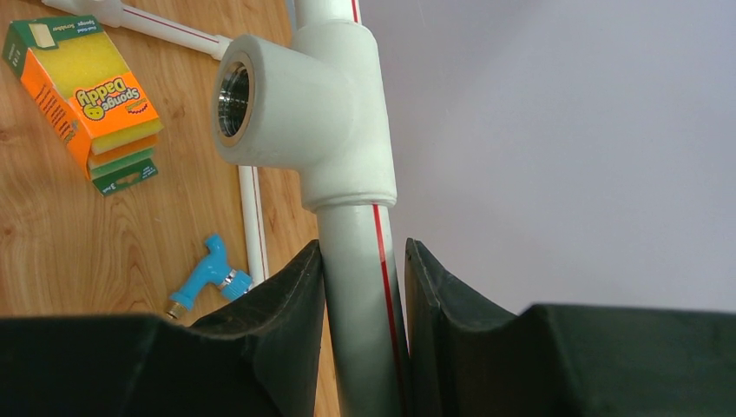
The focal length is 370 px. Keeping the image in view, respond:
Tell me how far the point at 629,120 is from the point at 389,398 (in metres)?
0.44

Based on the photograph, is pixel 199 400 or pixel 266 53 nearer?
pixel 199 400

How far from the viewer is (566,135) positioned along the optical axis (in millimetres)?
450

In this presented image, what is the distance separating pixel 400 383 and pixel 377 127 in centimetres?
8.1

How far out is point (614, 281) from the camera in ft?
1.44

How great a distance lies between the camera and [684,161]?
385mm

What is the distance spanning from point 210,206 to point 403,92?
1.093ft

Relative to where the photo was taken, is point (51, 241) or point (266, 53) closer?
point (266, 53)

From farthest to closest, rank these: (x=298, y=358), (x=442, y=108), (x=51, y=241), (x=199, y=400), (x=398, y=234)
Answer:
(x=398, y=234) > (x=442, y=108) > (x=51, y=241) > (x=298, y=358) > (x=199, y=400)

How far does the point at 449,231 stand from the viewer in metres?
0.57

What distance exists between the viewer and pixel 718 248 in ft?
1.24

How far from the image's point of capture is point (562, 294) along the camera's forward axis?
1.561 ft

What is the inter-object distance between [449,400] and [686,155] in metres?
0.46

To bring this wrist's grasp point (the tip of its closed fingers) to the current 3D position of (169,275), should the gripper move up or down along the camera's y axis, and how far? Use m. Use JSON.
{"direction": "down", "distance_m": 0.064}

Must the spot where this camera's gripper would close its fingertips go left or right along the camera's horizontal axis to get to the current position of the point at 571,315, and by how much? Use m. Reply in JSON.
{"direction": "right", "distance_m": 0.025}

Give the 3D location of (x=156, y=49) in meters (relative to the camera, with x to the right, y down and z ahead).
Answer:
(-0.271, -0.204, 0.482)

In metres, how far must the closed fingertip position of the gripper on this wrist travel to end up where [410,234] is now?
0.47

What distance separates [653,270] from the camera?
413 millimetres

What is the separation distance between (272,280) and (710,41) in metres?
0.48

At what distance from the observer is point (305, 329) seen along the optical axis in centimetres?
10.1

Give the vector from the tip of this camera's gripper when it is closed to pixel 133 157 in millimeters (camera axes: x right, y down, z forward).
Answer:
(-251, -72, 261)

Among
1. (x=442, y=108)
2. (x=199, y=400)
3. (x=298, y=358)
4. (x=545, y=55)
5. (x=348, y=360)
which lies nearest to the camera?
(x=199, y=400)

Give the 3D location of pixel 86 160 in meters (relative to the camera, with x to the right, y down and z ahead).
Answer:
(-0.280, -0.046, 0.370)

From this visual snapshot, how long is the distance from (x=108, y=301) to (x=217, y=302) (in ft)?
0.39

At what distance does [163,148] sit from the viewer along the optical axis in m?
0.46

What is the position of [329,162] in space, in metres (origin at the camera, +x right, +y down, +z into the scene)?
(-0.011, -0.014, 0.116)

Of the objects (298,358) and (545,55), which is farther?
(545,55)
